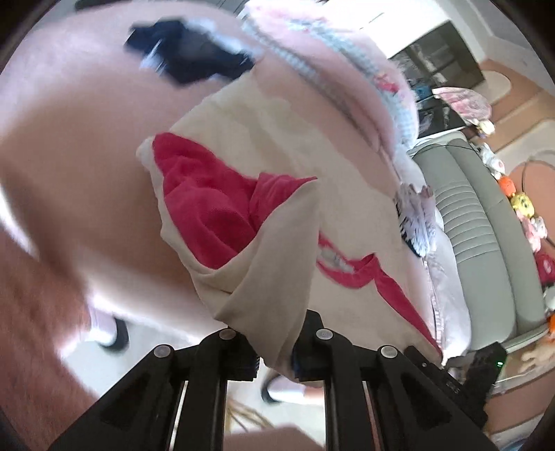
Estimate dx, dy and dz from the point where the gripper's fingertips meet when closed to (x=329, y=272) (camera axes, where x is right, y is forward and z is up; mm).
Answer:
(64, 116, -8)

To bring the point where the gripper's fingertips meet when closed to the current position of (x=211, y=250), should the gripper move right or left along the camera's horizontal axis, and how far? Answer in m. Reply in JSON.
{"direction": "left", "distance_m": 0.034}

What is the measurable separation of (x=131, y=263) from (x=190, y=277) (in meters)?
0.049

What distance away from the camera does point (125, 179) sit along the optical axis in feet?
0.486

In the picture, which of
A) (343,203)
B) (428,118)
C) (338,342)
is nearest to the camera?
(338,342)

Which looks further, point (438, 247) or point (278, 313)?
point (438, 247)

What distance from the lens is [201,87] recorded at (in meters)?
0.260

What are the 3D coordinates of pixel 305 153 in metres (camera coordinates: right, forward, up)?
(0.047, 0.317, 0.132)

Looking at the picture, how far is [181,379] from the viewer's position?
0.202ft

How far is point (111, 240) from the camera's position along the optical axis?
0.126 meters

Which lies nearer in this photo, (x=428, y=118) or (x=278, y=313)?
(x=278, y=313)

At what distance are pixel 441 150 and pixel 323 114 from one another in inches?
49.63

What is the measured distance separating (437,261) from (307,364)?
835mm

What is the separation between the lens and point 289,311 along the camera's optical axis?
82 mm

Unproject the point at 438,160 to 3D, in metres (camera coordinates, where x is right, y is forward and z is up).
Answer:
(1.163, 1.121, 0.546)

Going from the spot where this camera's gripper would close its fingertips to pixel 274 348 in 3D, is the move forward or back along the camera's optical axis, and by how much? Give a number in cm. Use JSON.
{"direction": "back", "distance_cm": 5.3}

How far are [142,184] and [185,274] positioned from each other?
8.8 centimetres

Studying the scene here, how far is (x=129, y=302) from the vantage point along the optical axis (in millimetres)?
121

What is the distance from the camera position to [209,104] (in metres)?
0.237

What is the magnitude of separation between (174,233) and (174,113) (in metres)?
0.188

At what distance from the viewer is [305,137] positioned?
34.1 centimetres

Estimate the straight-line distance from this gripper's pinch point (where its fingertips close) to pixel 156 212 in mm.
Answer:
116

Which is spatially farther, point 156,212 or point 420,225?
point 420,225

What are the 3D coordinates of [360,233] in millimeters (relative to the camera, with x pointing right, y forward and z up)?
(143, 341, 5)

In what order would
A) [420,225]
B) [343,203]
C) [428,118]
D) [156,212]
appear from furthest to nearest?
[428,118]
[420,225]
[343,203]
[156,212]

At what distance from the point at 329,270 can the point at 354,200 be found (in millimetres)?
190

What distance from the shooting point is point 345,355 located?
0.065 meters
